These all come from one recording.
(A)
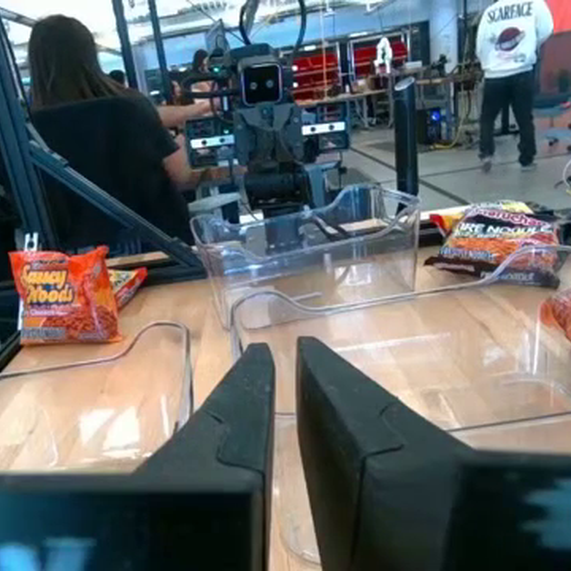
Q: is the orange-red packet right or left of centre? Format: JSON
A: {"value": "left"}
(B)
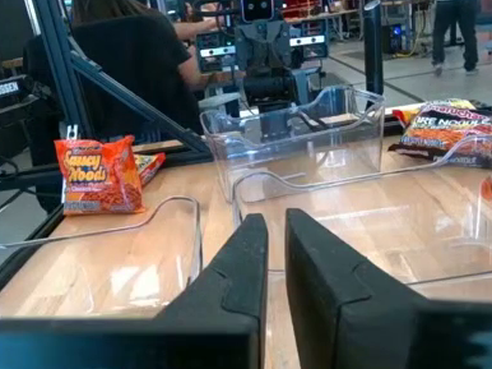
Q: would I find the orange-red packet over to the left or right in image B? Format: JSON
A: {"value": "left"}
